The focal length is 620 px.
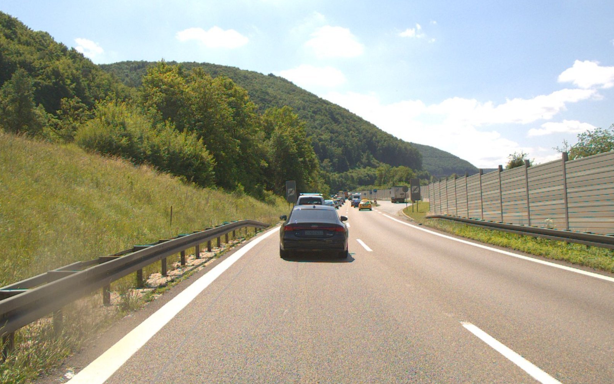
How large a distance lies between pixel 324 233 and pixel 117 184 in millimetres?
13184

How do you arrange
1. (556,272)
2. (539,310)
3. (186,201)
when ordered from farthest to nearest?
(186,201) > (556,272) > (539,310)

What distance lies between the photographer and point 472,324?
7.88 meters

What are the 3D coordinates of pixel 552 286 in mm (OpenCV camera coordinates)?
(4570, 1683, 11576)

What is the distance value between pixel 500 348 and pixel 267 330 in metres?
2.67

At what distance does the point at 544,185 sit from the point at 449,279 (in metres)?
13.7

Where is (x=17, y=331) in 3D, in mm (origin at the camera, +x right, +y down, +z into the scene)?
(-2554, 1172, 5414)

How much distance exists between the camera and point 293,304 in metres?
9.18

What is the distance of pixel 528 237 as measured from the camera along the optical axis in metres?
22.2

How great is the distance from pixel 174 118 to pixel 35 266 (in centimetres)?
5701

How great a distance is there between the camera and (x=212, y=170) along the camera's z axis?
62.1 meters

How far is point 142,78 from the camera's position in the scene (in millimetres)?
67679

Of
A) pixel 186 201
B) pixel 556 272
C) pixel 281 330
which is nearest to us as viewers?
pixel 281 330

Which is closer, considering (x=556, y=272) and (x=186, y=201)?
(x=556, y=272)

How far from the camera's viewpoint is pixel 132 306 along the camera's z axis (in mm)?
8531

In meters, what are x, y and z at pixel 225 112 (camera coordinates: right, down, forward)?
(-8.81, -8.20, 66.84)

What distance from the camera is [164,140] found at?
5403 centimetres

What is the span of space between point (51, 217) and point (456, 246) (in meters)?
13.2

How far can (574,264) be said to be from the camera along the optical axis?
15719 mm

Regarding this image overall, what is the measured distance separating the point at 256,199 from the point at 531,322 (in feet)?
203

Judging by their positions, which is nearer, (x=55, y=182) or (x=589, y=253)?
(x=589, y=253)

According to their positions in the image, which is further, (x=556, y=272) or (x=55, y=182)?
(x=55, y=182)

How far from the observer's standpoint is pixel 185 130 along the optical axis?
191 feet
